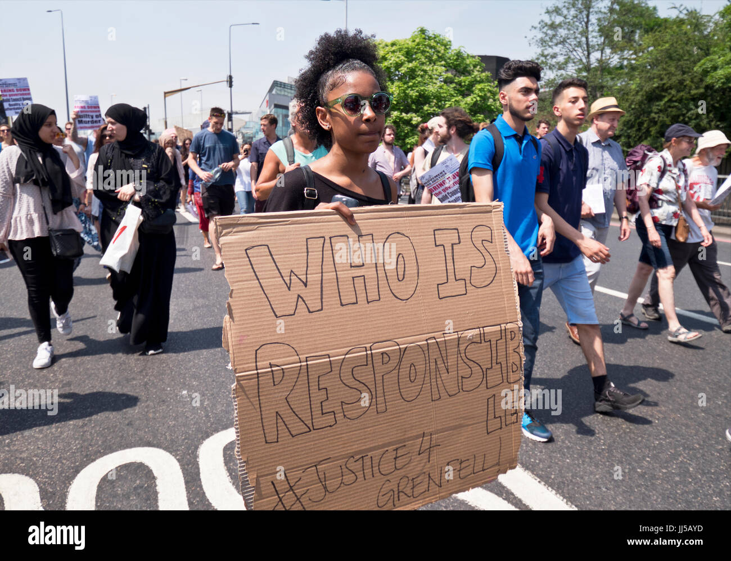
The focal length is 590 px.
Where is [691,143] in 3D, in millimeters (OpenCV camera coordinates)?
(3069, -1292, 5574)

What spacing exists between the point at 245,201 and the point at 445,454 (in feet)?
26.9

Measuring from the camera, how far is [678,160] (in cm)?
573

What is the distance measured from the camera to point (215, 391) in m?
4.16

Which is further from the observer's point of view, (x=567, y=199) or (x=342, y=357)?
(x=567, y=199)

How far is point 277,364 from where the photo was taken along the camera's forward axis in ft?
5.22

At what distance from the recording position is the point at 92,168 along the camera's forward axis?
5535mm

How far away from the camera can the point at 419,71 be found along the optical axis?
48.8 metres

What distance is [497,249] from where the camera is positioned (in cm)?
197

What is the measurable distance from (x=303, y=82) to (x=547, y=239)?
1.62 metres

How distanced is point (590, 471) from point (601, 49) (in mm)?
45446

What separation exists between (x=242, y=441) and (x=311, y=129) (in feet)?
4.70

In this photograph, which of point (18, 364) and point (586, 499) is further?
point (18, 364)

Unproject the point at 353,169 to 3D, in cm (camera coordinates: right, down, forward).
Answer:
(-4, -41, 220)

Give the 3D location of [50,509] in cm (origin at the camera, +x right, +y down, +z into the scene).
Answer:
(-146, 107, 275)

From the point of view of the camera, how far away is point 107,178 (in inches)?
193

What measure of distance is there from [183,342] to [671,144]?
4914 mm

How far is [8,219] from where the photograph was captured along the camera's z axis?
15.3ft

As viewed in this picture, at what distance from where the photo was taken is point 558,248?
380 cm

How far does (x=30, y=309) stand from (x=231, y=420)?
2.32 m

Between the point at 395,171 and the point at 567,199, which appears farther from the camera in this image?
the point at 395,171
